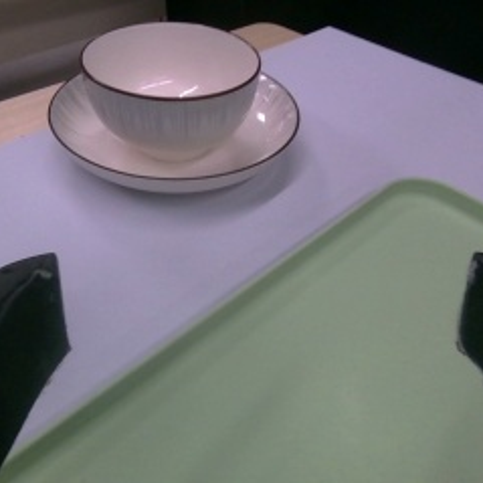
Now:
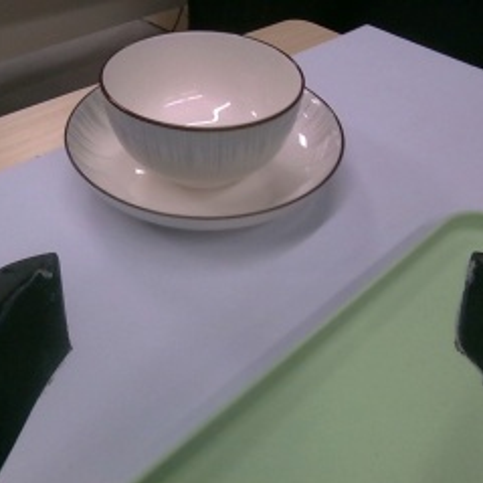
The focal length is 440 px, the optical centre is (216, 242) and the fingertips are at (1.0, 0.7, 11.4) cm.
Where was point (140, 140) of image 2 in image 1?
[116, 112]
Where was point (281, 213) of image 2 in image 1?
[242, 174]
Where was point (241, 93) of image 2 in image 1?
[206, 77]
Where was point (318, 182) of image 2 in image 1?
[275, 150]
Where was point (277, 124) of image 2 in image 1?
[236, 98]
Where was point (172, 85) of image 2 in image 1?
[146, 70]
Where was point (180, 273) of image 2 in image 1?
[156, 229]
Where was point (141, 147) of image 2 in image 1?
[117, 119]
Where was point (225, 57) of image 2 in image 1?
[191, 44]
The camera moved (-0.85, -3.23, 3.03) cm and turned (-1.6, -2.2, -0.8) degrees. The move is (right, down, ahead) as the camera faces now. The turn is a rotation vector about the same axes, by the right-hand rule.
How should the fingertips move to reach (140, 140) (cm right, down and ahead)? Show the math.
In image 1: (116, 112)
Lens distortion: small
Without the rotation = (116, 112) rotated by (1.6, 2.2, 0.8) degrees = (135, 98)
Disparity in y = 98 − 140 = -42 px
Pixels from centre = 98 − 242 = -144 px
Depth = (focal length × move down − pixels from centre × move ahead) ÷ disparity = (440 × (-3.23) − (-144) × 3.03) ÷ (-42) = (-1421.2 − (-436.32)) ÷ (-42) = -984.88 ÷ (-42) = 23.4 cm
Right of the camera = (x − centre x) × depth ÷ focal length = (140 − 216) × 23.4 ÷ 440 = -4.0 cm
Down from the camera = (y − centre y) × depth ÷ focal length = (140 − 242) × 23.4 ÷ 440 = -5.4 cm
Offset = (right, down, depth) − fingertips = (-4.0, -5.4, 23.4) − (1.0, 0.7, 11.4) = (-5.0, -6.1, 12.0) cm
If I closed now, would that point be between the fingertips? no
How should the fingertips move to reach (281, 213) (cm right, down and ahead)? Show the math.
In image 1: (242, 174)
Lens distortion: small
Without the rotation = (242, 174) rotated by (1.6, 2.2, 0.8) degrees = (260, 162)
Disparity in y = 162 − 213 = -51 px
Pixels from centre = 162 − 242 = -80 px
Depth = (focal length × move down − pixels from centre × move ahead) ÷ disparity = (440 × (-3.23) − (-80) × 3.03) ÷ (-51) = (-1421.2 − (-242.4)) ÷ (-51) = -1178.8 ÷ (-51) = 23.1 cm
Right of the camera = (x − centre x) × depth ÷ focal length = (281 − 216) × 23.1 ÷ 440 = 3.4 cm
Down from the camera = (y − centre y) × depth ÷ focal length = (213 − 242) × 23.1 ÷ 440 = -1.5 cm
Offset = (right, down, depth) − fingertips = (3.4, -1.5, 23.1) − (1.0, 0.7, 11.4) = (2.4, -2.2, 11.7) cm
If I closed now, would that point be between the fingertips? no
